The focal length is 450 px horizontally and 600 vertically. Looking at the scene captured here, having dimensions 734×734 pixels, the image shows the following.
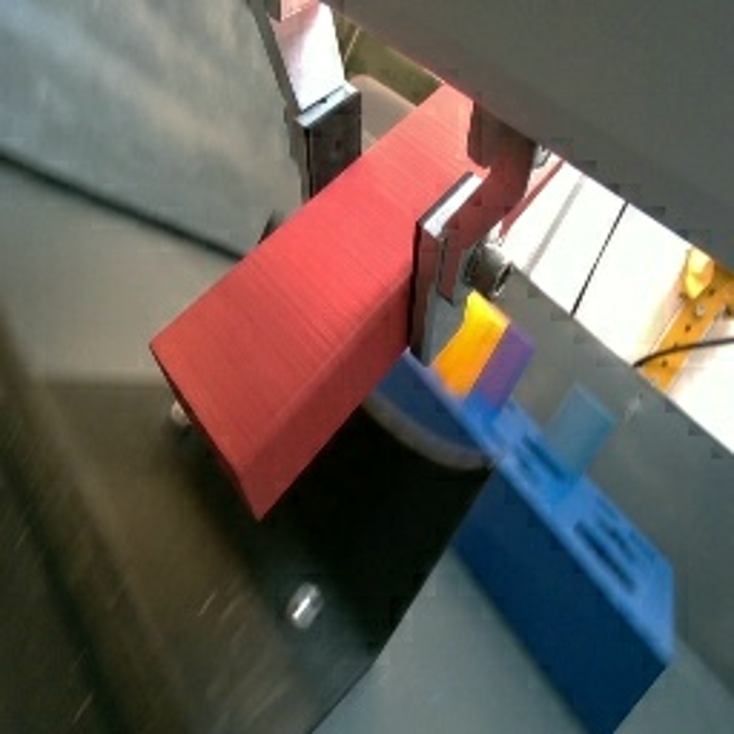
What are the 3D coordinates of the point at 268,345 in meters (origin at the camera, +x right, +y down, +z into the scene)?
(-0.022, -0.004, 0.110)

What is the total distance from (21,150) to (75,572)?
0.221 m

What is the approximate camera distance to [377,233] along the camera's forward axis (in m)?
0.124

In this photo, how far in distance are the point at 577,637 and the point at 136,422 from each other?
22.2cm

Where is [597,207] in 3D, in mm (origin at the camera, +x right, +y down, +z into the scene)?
(341, -170, 632)

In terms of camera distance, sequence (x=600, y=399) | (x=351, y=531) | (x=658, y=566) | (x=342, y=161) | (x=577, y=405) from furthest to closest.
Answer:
(x=600, y=399)
(x=577, y=405)
(x=658, y=566)
(x=351, y=531)
(x=342, y=161)

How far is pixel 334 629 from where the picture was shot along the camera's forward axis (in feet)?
0.499

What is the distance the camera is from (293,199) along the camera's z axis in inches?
18.72

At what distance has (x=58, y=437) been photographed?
136 mm

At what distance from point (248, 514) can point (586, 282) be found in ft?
1.812

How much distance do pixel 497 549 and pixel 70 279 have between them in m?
0.246

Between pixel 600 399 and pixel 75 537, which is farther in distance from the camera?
pixel 600 399

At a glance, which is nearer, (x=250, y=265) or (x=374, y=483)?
(x=250, y=265)

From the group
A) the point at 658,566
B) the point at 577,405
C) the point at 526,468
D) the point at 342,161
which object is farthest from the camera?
the point at 577,405

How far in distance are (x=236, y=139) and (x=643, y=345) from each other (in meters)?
0.517

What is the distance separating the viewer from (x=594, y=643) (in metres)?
0.222

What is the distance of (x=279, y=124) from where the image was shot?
46.8 cm

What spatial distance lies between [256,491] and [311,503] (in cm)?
7.0

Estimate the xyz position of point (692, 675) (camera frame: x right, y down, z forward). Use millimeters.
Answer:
(297, 206, 394)

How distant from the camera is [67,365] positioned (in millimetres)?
170

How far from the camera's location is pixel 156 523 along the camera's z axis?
5.38 inches

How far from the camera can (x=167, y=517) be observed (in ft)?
0.461

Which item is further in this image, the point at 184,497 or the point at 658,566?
the point at 658,566
